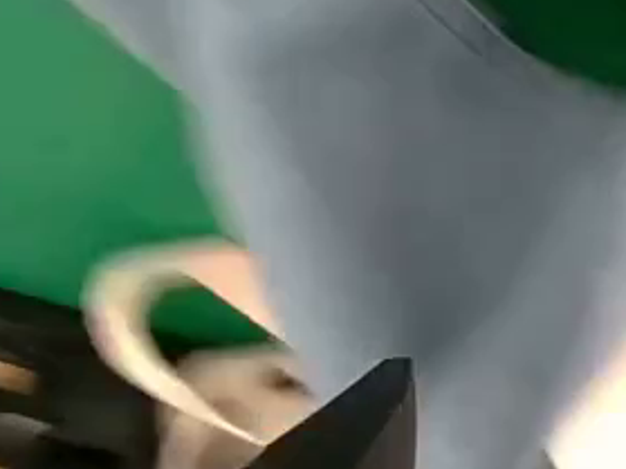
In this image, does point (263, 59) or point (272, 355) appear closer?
point (263, 59)

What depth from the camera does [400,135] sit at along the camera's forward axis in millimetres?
227

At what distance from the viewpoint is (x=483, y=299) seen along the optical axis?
228 mm

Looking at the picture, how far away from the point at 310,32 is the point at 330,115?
24 mm

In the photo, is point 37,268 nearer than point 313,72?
No

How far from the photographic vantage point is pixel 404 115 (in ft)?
0.742

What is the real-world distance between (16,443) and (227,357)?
82 millimetres

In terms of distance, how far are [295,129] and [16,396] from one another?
151 millimetres

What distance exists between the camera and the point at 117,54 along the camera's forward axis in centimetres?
25.9

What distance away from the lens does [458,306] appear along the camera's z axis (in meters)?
0.229

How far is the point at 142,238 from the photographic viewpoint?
0.951 feet

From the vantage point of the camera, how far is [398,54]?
22.1 cm

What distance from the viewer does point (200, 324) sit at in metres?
0.304

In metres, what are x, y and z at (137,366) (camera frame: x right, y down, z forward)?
(-0.062, 0.049, 0.281)

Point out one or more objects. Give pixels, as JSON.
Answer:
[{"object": "light blue denim", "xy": [476, 461]}]

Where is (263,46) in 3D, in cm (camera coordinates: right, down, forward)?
(-1.2, -5.2, 21.1)
